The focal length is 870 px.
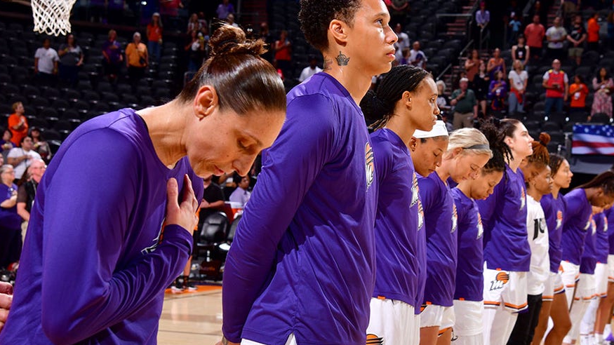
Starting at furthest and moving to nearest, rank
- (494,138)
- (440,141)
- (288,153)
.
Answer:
(494,138) > (440,141) > (288,153)

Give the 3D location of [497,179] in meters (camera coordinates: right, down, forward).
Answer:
(1.11, 0.04, 5.06)

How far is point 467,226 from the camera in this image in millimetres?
4845

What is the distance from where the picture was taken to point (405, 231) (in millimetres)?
3239

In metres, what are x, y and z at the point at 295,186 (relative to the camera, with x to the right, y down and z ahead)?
(-0.03, 0.04, 2.35)

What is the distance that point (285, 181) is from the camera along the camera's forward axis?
2347 mm

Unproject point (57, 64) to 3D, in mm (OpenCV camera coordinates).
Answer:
(-5131, -2226, 18196)

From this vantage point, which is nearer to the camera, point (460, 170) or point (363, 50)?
point (363, 50)

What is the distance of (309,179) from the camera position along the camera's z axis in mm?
2370

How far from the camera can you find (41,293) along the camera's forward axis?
1.65 metres

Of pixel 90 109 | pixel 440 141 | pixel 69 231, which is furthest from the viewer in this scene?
pixel 90 109

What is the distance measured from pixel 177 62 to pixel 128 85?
1900mm

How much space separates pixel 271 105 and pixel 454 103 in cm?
1541

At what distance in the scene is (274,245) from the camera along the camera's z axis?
93.3 inches

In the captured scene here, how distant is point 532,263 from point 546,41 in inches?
529

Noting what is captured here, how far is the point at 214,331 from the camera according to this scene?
30.1 feet

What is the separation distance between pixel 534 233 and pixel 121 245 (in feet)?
16.2

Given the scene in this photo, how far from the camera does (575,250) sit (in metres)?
7.37

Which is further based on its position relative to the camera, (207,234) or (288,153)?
(207,234)

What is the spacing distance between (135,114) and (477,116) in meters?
15.3

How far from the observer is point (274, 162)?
2378 millimetres

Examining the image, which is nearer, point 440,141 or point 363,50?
point 363,50

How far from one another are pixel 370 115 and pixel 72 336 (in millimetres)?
2398
